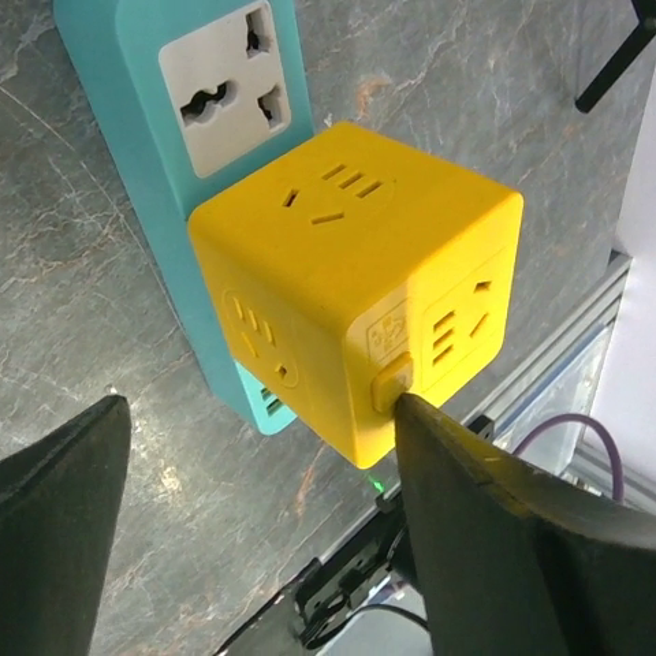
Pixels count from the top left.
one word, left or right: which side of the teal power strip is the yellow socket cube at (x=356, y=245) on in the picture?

Right.

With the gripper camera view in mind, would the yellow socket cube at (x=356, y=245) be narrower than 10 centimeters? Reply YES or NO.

YES.

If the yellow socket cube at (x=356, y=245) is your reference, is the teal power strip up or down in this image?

Up.

